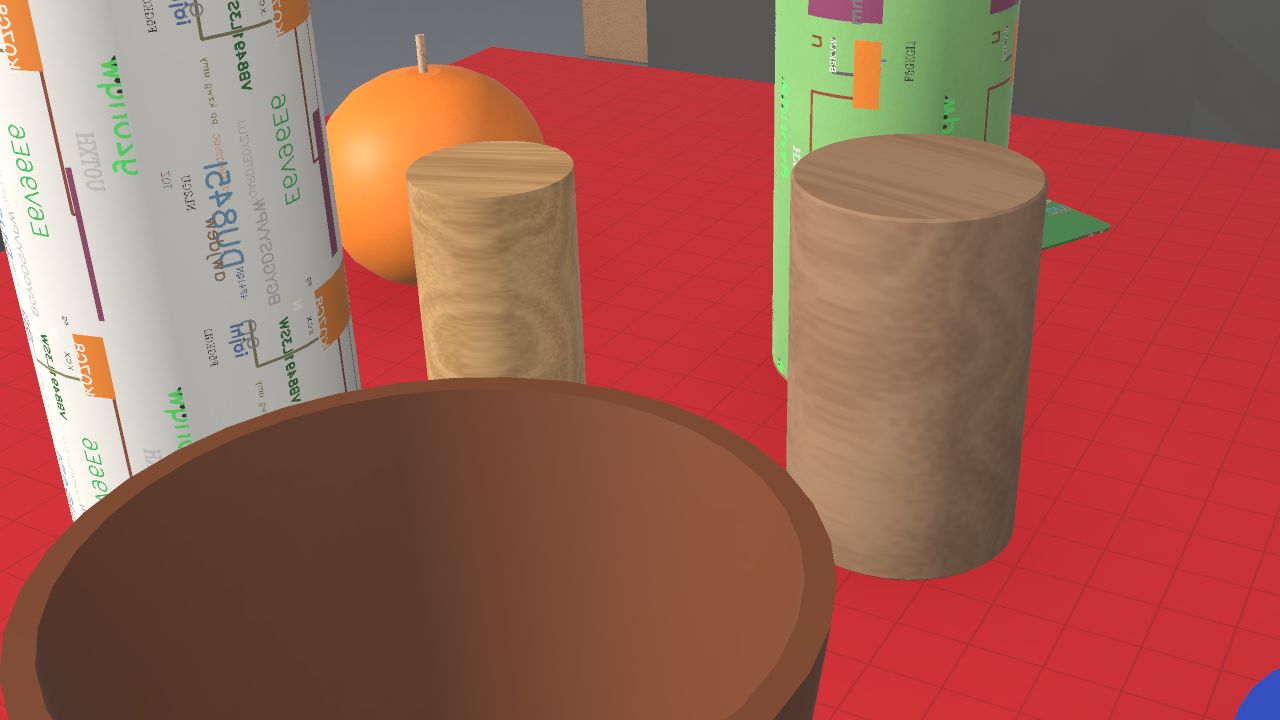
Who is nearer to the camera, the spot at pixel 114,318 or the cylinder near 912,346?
the spot at pixel 114,318
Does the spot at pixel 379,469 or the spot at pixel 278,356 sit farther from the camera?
the spot at pixel 278,356
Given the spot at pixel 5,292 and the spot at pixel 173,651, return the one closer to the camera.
the spot at pixel 173,651
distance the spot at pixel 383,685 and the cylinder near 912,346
around 0.12 meters
